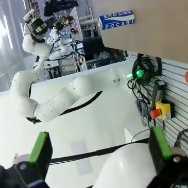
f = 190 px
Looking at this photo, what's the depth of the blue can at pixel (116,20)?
About 25.1 in.

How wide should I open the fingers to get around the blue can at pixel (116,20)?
About 2.0 in.

